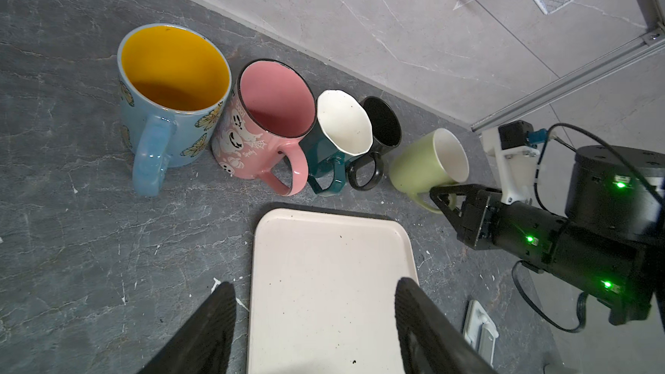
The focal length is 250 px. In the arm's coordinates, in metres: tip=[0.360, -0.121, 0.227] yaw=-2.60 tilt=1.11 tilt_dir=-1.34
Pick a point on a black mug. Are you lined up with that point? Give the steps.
Black mug: pixel (382, 125)
Going straight down, the gripper lands at: (200, 314)
Offset right in the picture ≈ 0.208 m
Offset up in the picture ≈ 0.243 m
Picture right, in the arm's axes = (cos(yaw), sin(yaw)) = (cos(-2.60), sin(-2.60)) = (-0.857, -0.516)
Picture up, in the arm's axes = (-sin(yaw), cos(yaw)) = (0.516, -0.857)
Move = offset right · picture right + offset up · picture up = 0.208 · (-0.857, -0.516) + 0.243 · (0.516, -0.857) = (-0.053, -0.316) m
Target = tip + move = (0.360, -0.121) + (-0.053, -0.316) = (0.307, -0.437) m
Length of the move = √((-0.053)² + (-0.316)²) = 0.320 m
Lined up (within 0.02 m)? 0.320 ≥ 0.02, so no
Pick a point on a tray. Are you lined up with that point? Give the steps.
Tray: pixel (327, 271)
Going straight down, the gripper lands at: (200, 314)
Offset right in the picture ≈ 0.148 m
Offset up in the picture ≈ 0.046 m
Picture right, in the arm's axes = (cos(yaw), sin(yaw)) = (cos(-2.60), sin(-2.60)) = (-0.857, -0.516)
Picture up, in the arm's axes = (-sin(yaw), cos(yaw)) = (0.516, -0.857)
Move = offset right · picture right + offset up · picture up = 0.148 · (-0.857, -0.516) + 0.046 · (0.516, -0.857) = (-0.103, -0.116) m
Target = tip + move = (0.360, -0.121) + (-0.103, -0.116) = (0.257, -0.237) m
Length of the move = √((-0.103)² + (-0.116)²) = 0.155 m
Lined up (within 0.02 m)? 0.155 ≥ 0.02, so no
